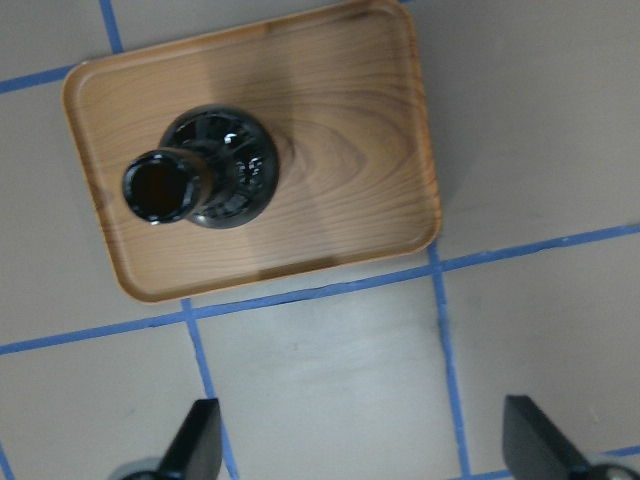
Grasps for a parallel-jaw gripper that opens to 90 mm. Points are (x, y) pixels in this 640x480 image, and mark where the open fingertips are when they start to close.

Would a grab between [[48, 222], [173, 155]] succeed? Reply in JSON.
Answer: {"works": false, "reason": "finger_hits_object"}

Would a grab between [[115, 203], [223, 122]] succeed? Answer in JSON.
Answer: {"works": true}

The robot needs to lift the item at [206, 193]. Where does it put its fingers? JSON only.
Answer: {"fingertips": [[162, 103], [237, 237]]}

